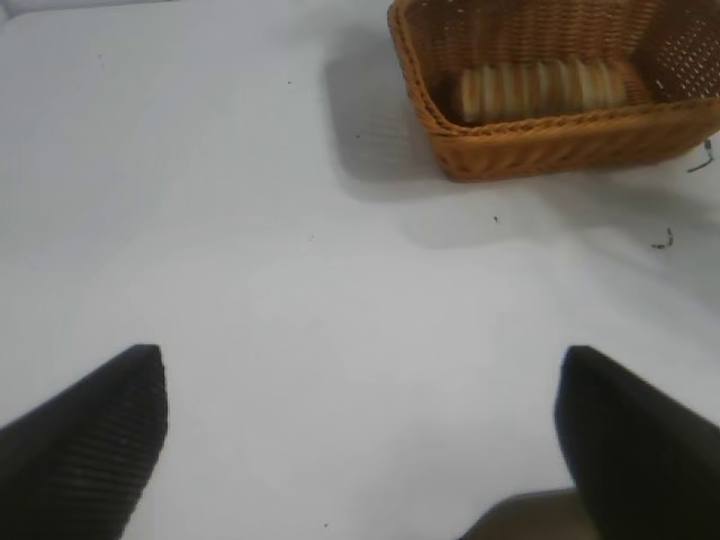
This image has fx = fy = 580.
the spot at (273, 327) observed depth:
38 centimeters
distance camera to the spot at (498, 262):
40 centimeters
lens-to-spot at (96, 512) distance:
10 centimeters
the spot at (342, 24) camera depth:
57 centimeters
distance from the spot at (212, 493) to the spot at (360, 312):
14 centimeters
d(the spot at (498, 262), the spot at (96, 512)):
34 centimeters
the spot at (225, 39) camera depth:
56 centimeters
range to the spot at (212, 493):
32 centimeters
